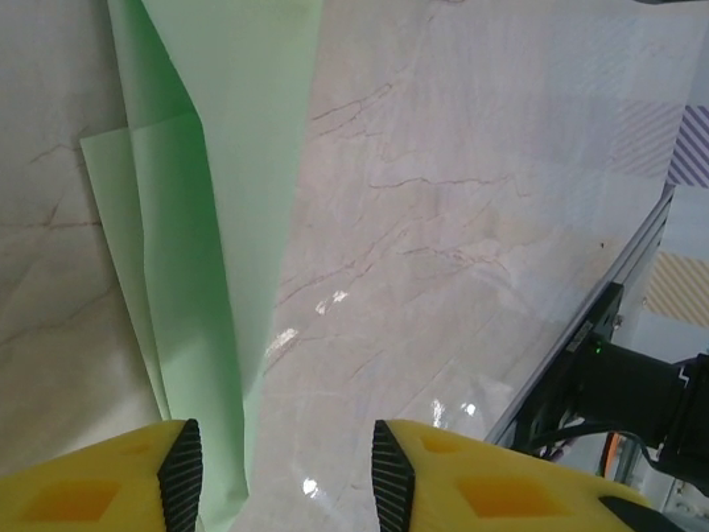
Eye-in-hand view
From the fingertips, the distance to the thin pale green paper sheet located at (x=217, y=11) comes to 7.8 cm.
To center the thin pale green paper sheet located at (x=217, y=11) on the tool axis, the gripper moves 1.2 cm to the left and 7.0 cm up.
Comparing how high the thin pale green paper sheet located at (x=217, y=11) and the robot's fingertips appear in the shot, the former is higher.
